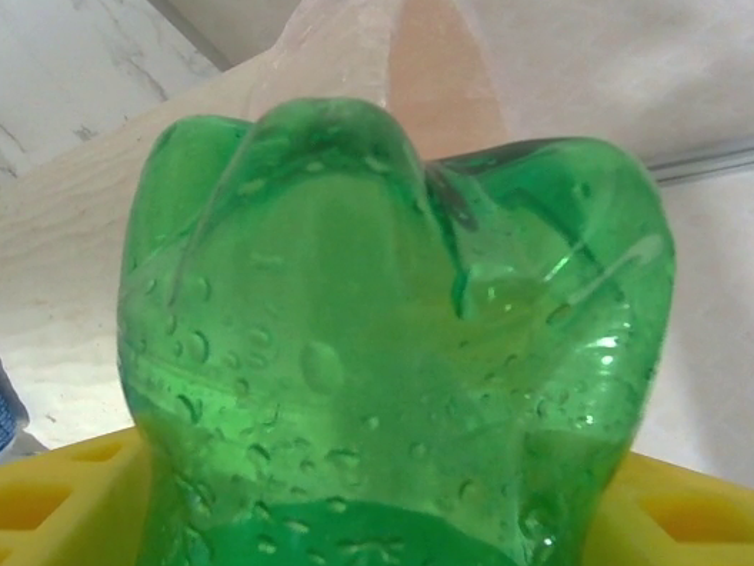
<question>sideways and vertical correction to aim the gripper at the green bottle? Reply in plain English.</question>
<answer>Pointing the fingers straight at the green bottle calls for a shift of 0.5 cm to the right and 3.3 cm up.</answer>
